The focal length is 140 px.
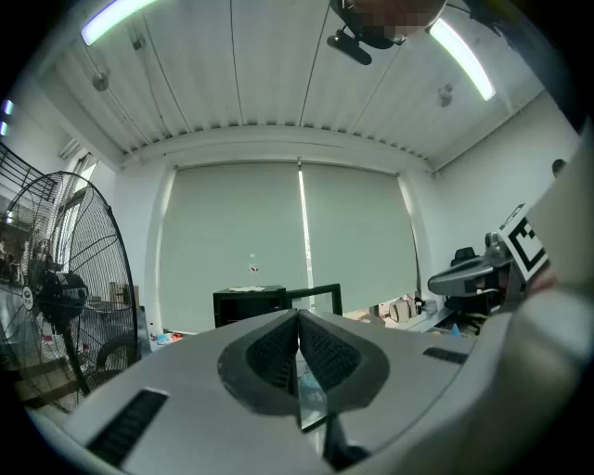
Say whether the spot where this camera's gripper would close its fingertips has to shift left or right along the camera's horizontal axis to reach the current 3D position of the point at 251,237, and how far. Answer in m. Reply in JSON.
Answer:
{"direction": "left", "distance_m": 0.497}

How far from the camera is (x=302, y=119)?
4.905 ft

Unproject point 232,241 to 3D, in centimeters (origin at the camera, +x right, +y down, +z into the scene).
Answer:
(-70.2, 3.4, 146.0)

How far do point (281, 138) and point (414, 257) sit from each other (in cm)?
258.7

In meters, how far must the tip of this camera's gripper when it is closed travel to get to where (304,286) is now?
1.436

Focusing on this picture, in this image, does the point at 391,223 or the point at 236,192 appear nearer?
the point at 236,192

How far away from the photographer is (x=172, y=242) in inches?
53.02

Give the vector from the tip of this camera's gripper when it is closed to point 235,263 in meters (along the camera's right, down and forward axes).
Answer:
(-0.659, 0.208, 1.303)

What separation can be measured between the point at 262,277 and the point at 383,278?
152.4cm

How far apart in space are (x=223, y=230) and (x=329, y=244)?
1.237m

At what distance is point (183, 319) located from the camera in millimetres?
1177

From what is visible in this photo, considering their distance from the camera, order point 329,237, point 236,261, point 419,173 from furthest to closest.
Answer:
1. point 419,173
2. point 329,237
3. point 236,261

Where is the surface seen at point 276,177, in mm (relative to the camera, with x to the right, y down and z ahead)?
(-263, -793, 1721)

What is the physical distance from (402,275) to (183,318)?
2839mm

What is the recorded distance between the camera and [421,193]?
1818 mm

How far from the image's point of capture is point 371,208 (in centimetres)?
183.2

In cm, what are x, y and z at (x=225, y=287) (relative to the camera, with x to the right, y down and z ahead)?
(-75.0, 51.3, 133.9)

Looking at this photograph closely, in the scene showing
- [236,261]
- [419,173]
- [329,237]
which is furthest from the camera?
[419,173]

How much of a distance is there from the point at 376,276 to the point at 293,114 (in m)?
2.319

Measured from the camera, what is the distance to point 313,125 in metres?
1.601

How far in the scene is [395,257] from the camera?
5.662 ft

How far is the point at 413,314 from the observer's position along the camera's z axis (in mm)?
1309

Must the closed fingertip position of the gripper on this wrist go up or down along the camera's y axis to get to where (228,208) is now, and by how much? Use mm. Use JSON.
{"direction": "up", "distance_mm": 412}

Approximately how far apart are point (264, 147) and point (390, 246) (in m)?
2.187

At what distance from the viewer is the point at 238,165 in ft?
5.569

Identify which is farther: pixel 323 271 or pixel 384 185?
pixel 384 185
